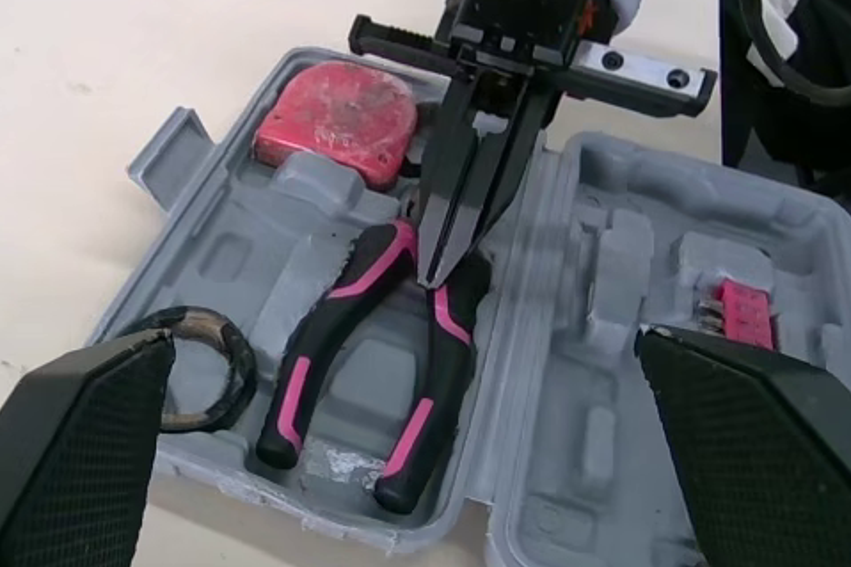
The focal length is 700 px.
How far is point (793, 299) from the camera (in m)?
0.265
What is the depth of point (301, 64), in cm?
31.4
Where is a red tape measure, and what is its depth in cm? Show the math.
Location: (329, 121)
Opposite edges: (274, 105), (413, 135)
Span in the image = sqrt((413 - 274)^2 + (135 - 105)^2) = 142 px
Actual span: about 5.9 cm
Depth = focal length * actual span / span in the image = 700 * 5.9 / 142 = 29.1 cm
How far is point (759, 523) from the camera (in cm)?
7.3
